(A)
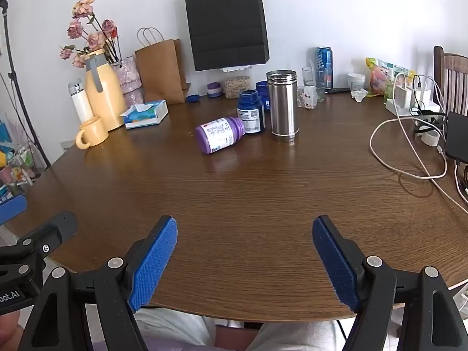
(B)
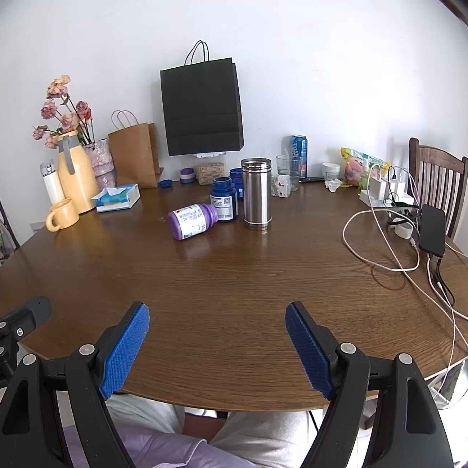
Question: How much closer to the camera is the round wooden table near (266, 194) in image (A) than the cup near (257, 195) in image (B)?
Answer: 9.3 cm

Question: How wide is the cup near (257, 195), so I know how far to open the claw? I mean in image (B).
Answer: approximately 5.7 cm

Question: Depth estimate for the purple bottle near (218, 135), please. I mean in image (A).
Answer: approximately 44.6 cm

